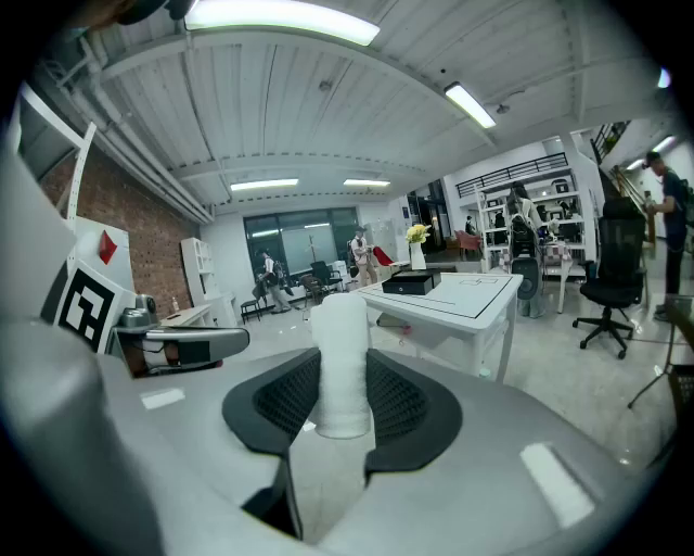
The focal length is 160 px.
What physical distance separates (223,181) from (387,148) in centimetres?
326.1

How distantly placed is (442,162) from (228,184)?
16.485 feet

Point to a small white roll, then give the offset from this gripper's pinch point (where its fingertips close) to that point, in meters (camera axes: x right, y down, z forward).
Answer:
(344,349), offset (0.006, -0.007, -0.015)

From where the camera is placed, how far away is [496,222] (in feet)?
11.20

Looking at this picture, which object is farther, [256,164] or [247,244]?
[247,244]

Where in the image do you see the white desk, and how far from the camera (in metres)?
[477, 299], 0.505 metres

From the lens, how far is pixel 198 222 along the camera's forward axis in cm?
310.2

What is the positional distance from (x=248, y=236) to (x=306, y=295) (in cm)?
237.9

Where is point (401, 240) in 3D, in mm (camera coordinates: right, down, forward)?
(1889, -1075, 5392)

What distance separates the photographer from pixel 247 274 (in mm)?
3885

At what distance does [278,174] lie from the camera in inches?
114.93

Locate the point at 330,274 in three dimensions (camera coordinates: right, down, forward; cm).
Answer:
(-43.5, 6.2, 426.0)

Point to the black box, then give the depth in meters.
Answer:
[411, 283], 0.724 meters

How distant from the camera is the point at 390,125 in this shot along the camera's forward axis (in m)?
2.03

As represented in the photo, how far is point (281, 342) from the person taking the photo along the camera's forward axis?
6.987ft

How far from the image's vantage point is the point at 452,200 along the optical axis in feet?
18.84

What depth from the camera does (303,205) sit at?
4628 mm

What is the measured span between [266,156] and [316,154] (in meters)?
0.88

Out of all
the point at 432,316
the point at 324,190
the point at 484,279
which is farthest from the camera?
the point at 324,190

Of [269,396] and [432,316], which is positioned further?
[432,316]
